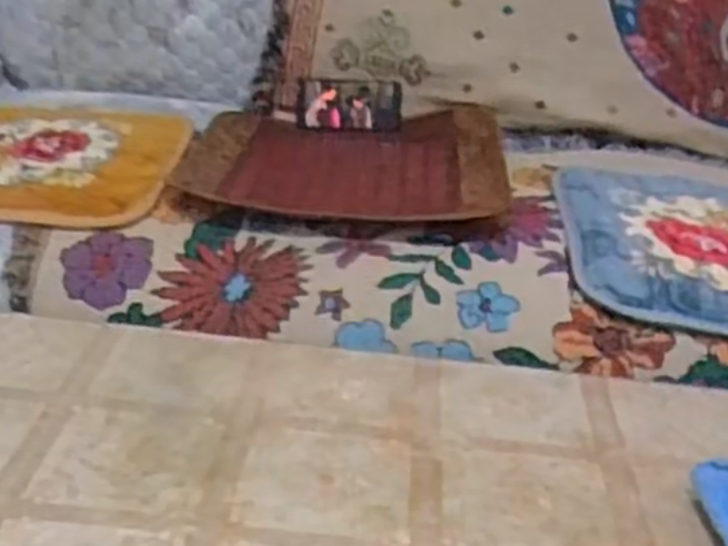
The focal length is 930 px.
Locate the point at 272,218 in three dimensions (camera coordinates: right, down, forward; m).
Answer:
(-0.111, -0.066, 1.132)

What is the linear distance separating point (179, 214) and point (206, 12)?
41.2 centimetres

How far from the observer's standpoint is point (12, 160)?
118.2cm

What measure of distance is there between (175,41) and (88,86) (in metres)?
0.166

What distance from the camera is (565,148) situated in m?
1.374

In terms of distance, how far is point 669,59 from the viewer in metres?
1.335

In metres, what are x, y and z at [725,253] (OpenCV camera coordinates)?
(0.424, -0.023, 1.098)

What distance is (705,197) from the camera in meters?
1.246

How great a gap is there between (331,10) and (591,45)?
379 mm

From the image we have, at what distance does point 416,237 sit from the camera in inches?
42.99

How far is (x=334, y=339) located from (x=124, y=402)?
16.62 inches

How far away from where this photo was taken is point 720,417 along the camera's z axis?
65.0 centimetres

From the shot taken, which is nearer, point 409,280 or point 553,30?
point 409,280

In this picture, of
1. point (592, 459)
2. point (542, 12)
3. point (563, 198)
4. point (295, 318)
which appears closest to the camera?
point (592, 459)

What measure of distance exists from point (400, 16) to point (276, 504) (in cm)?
97.6

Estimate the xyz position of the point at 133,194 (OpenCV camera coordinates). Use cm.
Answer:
(-28.4, -9.7, 114.3)

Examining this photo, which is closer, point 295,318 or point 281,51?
point 295,318

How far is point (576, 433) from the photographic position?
2.031 feet

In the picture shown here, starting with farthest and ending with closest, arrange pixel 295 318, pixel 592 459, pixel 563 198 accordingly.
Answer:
pixel 563 198 > pixel 295 318 > pixel 592 459

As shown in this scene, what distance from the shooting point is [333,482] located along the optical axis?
1.822 ft

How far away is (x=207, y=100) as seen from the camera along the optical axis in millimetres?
1425

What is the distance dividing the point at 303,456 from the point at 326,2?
94.9cm

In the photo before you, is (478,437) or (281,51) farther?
(281,51)
